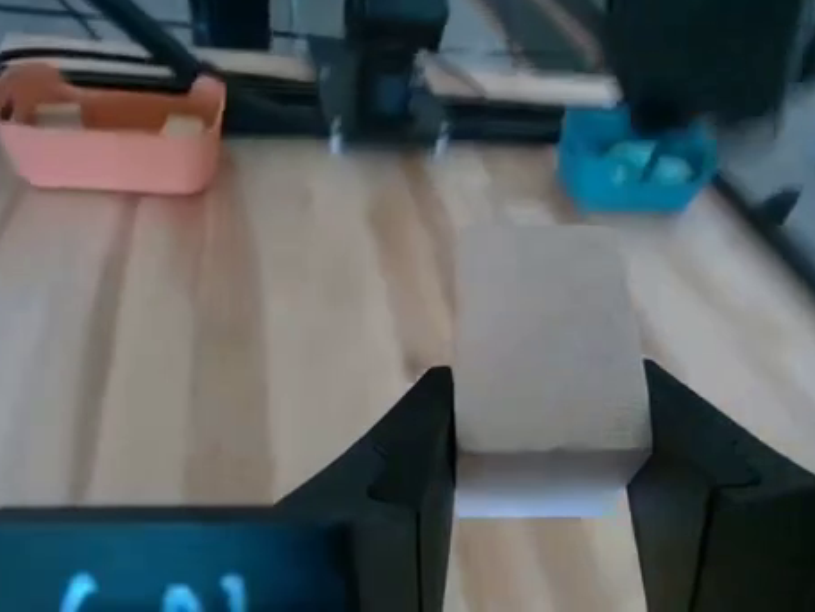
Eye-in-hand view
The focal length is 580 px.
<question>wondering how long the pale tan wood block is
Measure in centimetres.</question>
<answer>About 5.1cm, I think.</answer>
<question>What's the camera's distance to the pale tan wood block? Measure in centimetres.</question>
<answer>Roughly 8.7cm.</answer>
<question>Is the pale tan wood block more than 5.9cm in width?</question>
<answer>No</answer>
